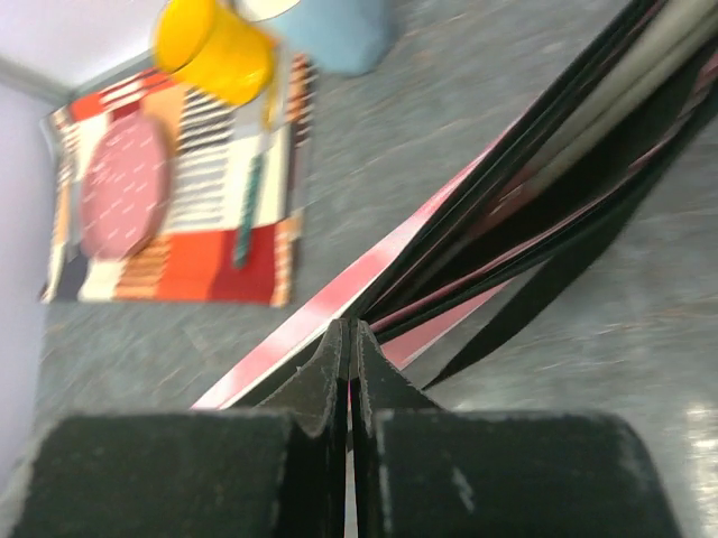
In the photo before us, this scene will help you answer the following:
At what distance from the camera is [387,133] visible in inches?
14.75

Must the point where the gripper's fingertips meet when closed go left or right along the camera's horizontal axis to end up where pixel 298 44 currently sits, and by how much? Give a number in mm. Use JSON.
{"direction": "left", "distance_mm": 43}

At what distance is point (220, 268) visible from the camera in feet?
1.51

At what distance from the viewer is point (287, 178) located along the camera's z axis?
41.7cm

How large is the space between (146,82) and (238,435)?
67.4cm

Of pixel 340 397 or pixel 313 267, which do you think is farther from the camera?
pixel 313 267

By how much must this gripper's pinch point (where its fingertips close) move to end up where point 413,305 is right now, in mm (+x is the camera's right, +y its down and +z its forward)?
(23, -8, 13)

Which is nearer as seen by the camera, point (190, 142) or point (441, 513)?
point (441, 513)

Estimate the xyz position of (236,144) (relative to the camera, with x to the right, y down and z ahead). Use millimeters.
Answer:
(-131, -137, 475)

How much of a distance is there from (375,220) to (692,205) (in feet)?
0.70

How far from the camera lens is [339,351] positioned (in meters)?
0.11

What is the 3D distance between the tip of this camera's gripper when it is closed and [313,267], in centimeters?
25.4

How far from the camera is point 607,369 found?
10.44 inches

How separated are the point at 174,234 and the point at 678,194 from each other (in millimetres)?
479

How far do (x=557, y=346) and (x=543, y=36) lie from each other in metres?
0.22

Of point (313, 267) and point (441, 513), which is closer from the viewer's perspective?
point (441, 513)

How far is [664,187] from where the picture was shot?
0.857ft

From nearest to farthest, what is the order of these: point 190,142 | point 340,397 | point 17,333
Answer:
point 340,397
point 190,142
point 17,333

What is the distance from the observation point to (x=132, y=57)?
2.133 ft

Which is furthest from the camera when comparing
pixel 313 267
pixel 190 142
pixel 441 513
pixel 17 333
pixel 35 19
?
pixel 17 333

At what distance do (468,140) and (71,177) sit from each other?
639mm

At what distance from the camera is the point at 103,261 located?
0.56m

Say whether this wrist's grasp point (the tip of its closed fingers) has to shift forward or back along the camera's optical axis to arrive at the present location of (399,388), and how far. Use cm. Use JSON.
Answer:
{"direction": "back", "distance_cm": 6.0}

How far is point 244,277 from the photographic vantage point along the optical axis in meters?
0.44

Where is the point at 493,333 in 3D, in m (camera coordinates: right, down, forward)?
(0.092, 0.043, 0.297)

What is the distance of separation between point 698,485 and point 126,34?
780 millimetres

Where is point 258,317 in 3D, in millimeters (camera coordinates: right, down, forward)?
(-96, 46, 427)
